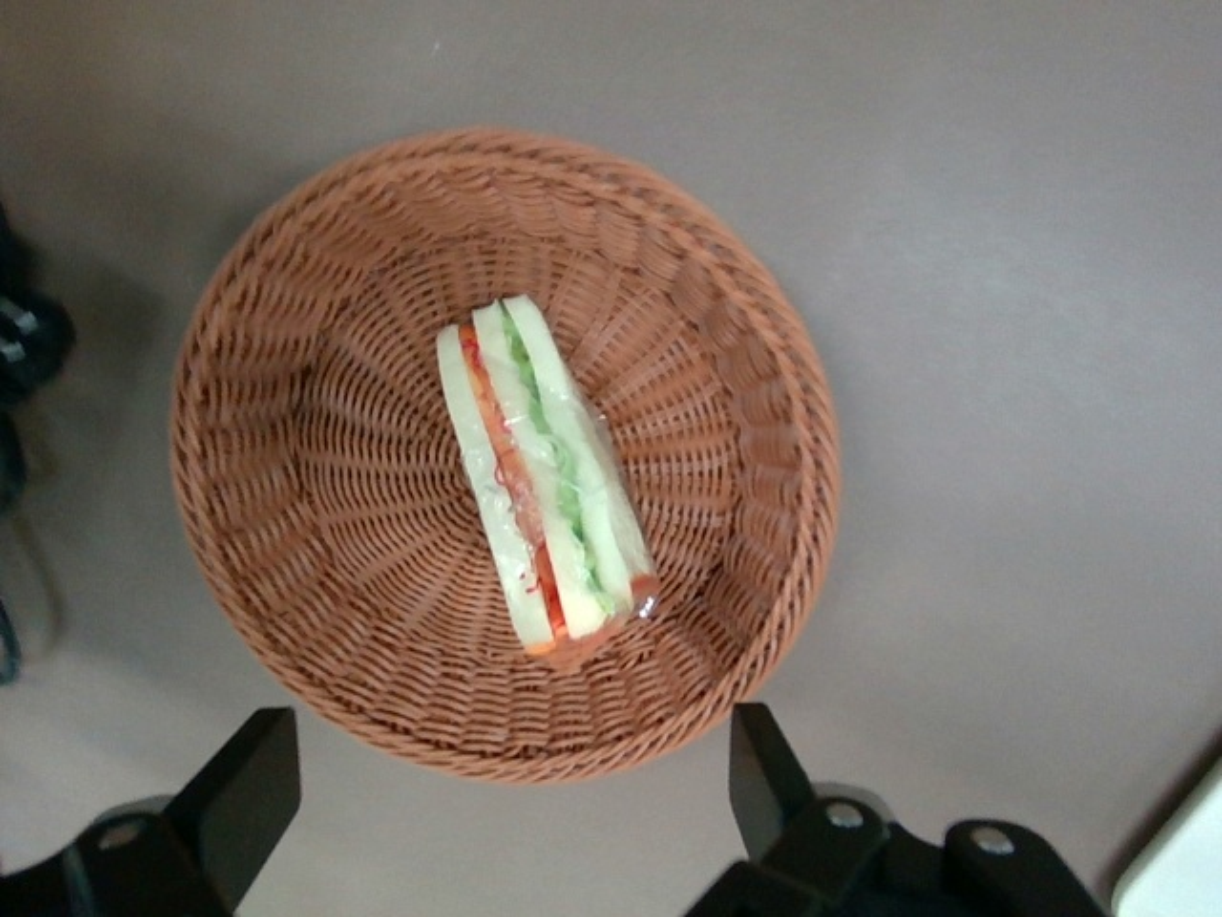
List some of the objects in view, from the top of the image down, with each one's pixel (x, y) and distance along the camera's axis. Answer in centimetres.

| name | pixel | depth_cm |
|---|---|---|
| brown wicker basket | [329, 512] | 37.4 |
| wrapped sandwich | [560, 522] | 26.2 |

